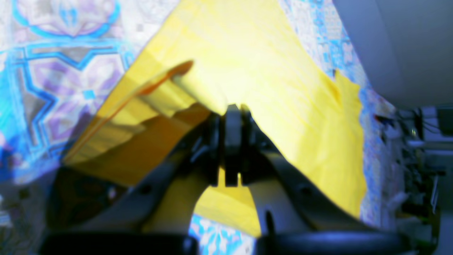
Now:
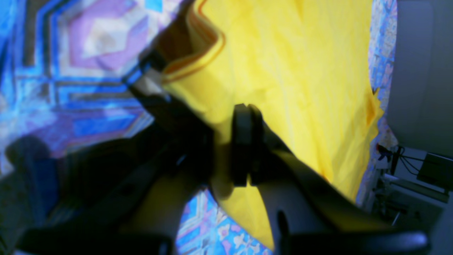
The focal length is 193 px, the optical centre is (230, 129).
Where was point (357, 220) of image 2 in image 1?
on the gripper
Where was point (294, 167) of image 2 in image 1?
on the gripper
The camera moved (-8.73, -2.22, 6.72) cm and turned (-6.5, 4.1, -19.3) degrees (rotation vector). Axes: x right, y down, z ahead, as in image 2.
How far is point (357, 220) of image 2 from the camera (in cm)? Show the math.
Match in image 1: it moves with the camera, so can't triangulate
Depth ≈ 5.4 cm
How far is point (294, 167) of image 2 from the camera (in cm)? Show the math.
Match in image 1: it moves with the camera, so can't triangulate
Depth ≈ 7.4 cm
